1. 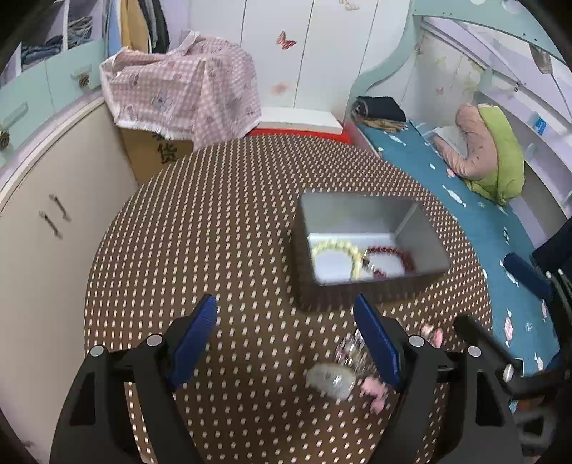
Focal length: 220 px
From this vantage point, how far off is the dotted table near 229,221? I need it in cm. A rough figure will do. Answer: 26
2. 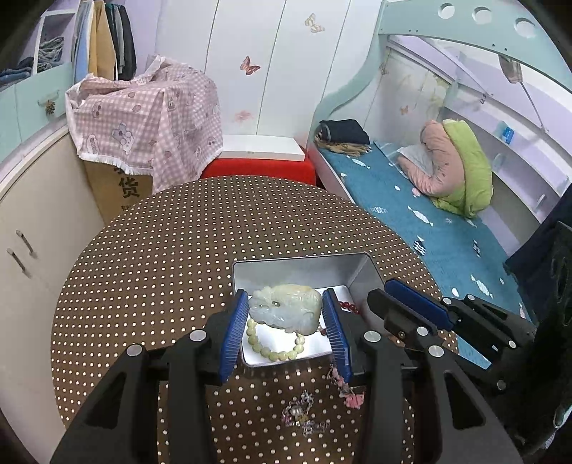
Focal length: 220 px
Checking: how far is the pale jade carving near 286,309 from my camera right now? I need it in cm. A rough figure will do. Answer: 12
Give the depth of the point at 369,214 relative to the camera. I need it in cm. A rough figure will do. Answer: 41
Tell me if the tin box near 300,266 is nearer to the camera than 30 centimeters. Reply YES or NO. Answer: YES.
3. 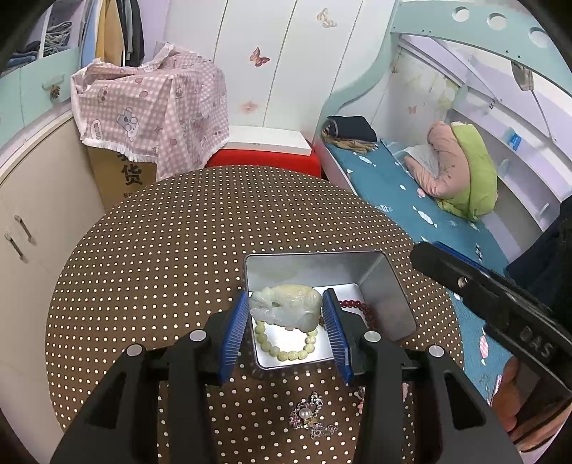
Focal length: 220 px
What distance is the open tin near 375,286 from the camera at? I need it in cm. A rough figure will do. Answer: 23
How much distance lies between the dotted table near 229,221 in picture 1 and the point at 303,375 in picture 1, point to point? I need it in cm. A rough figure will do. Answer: 19
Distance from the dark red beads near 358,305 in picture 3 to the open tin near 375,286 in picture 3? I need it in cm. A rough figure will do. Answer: 3
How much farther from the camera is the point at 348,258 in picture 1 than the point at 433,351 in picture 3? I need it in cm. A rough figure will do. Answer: 18
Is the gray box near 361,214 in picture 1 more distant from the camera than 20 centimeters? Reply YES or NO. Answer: YES.
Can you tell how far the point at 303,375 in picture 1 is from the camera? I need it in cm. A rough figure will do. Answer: 17
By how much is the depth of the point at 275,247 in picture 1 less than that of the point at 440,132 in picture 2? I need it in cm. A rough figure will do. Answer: 82
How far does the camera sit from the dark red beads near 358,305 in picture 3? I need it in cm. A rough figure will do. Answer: 24
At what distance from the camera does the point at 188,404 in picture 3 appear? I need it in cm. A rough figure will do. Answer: 4
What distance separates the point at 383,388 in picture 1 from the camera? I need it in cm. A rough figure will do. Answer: 16
